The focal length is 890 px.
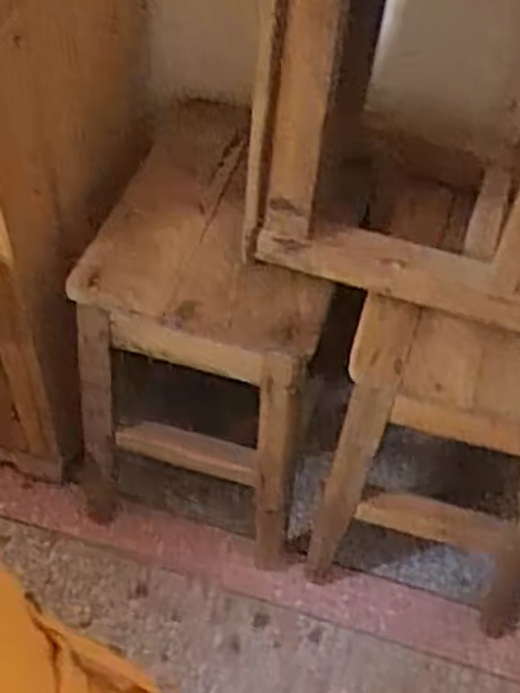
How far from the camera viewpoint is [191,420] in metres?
0.812

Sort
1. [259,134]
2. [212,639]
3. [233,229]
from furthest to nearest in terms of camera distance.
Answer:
1. [212,639]
2. [233,229]
3. [259,134]

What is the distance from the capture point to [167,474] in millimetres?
982

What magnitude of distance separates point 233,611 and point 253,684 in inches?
3.62

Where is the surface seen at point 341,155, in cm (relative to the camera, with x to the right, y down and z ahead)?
(8.2, -19.1, 93.4)

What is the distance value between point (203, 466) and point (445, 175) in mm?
376

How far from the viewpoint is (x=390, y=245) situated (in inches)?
28.59

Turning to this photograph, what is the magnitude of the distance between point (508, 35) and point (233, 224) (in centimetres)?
27.3

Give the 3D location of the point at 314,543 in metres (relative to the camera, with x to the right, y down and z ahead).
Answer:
(0.060, 0.214, 0.953)

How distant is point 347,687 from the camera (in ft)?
2.845

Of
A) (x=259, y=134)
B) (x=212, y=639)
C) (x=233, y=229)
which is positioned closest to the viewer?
(x=259, y=134)

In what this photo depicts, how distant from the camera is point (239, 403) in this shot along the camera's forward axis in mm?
789

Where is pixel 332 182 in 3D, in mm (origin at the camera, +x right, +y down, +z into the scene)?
(74, -168, 954)

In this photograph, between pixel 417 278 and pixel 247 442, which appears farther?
pixel 247 442

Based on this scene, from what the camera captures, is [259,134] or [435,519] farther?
[435,519]

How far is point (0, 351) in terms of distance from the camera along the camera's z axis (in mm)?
836

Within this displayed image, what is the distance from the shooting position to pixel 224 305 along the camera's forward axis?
2.412 feet

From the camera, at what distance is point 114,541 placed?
38.36 inches

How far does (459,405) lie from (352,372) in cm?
8.5

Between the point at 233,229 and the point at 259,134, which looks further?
the point at 233,229

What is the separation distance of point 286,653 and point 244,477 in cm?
20.2

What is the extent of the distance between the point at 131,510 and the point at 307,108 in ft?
1.688

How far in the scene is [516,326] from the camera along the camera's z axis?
0.720 metres
